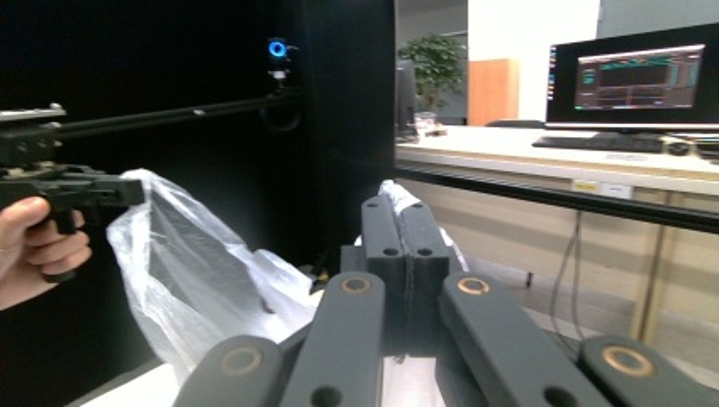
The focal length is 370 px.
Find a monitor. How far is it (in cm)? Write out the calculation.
Position in the image: (633, 80)
Endpoints: (632, 36), (632, 128)
Apparent span = 128 - 36 = 92 px
Real span ≈ 34.2 cm
Distance from the camera = focal length × real span / apparent span = 370 × 34.2 / 92 = 137.5 cm
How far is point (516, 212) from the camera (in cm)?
150.9
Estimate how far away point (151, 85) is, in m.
1.226
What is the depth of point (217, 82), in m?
1.392
